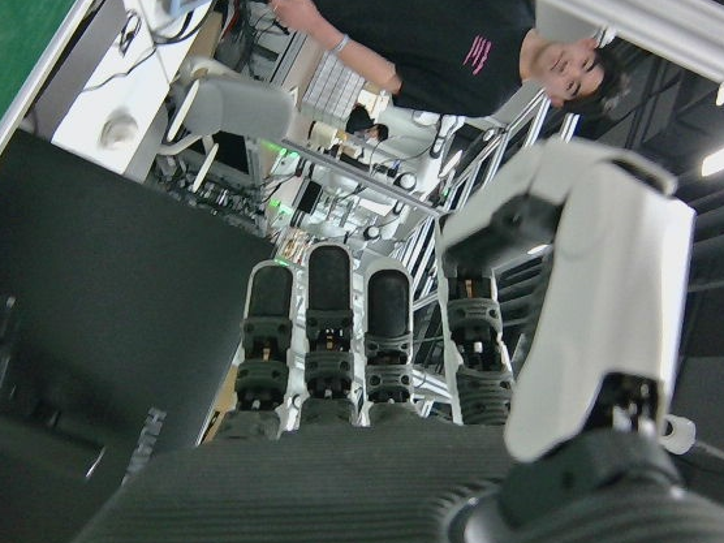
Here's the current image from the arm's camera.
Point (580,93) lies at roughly 166.6 centimeters from the camera.
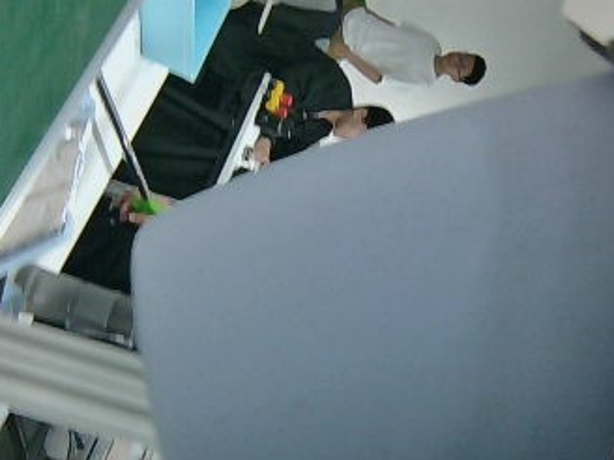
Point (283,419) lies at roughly 16.8 centimeters from the camera.
